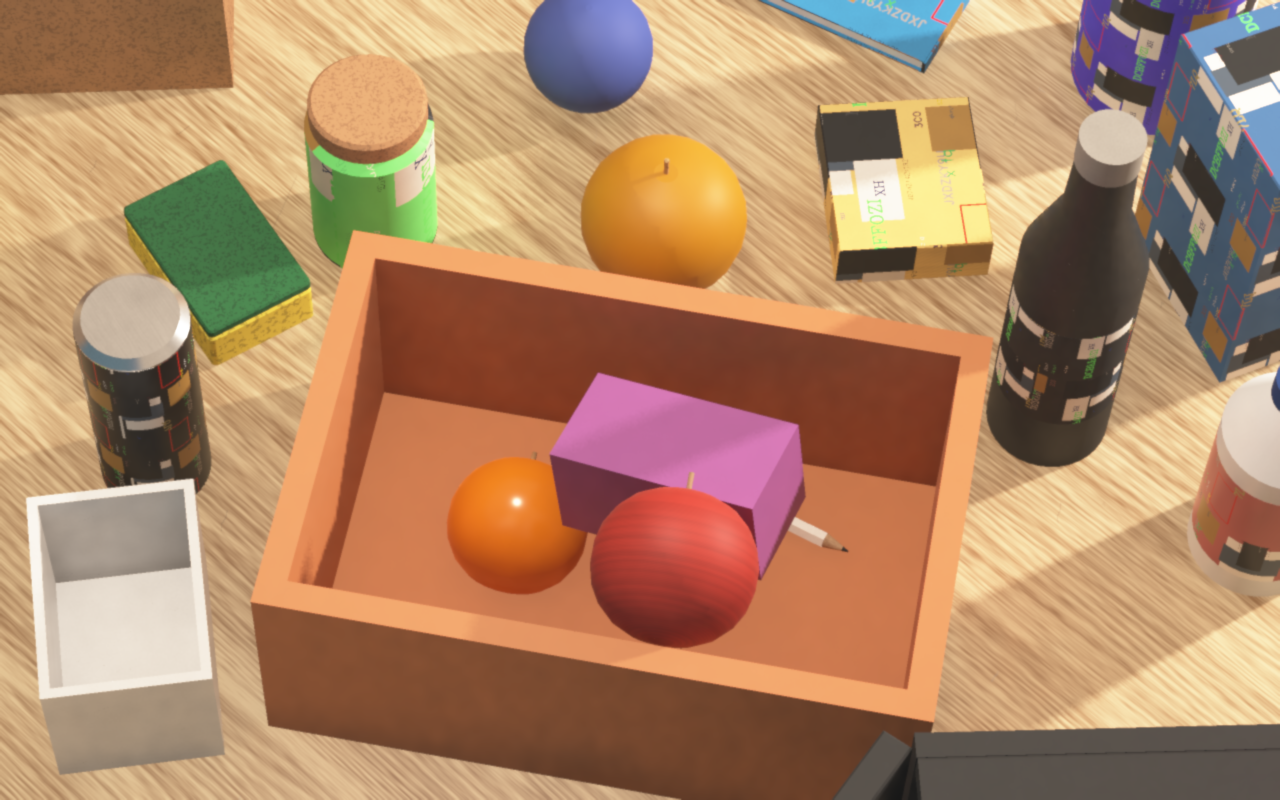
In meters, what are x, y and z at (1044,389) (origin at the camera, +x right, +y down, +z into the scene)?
(0.191, -0.005, 1.647)

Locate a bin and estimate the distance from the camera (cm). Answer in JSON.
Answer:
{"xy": [124, 627], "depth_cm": 164.1}

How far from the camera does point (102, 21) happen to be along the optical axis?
5.771 ft

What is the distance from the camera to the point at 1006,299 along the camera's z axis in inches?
69.11

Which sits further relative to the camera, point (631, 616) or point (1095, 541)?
point (1095, 541)

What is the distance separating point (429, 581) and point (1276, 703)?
1.322ft

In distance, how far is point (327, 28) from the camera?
1.835 m

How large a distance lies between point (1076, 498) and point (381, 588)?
0.339 meters

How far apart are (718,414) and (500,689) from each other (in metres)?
0.160

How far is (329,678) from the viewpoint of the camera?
5.137 ft

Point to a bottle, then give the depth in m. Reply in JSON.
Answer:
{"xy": [1073, 303], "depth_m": 1.585}

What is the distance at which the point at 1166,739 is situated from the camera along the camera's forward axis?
140.9 cm

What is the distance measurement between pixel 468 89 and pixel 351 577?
0.296 meters

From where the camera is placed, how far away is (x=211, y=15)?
176.0 centimetres

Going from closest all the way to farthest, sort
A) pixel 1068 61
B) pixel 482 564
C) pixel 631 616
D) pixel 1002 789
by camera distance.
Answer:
1. pixel 1002 789
2. pixel 631 616
3. pixel 482 564
4. pixel 1068 61

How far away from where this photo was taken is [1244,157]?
5.302ft

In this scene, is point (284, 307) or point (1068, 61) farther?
point (1068, 61)

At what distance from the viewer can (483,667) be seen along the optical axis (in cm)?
152.9

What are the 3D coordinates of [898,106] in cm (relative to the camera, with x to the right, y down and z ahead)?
(13.2, -15.0, 178.1)
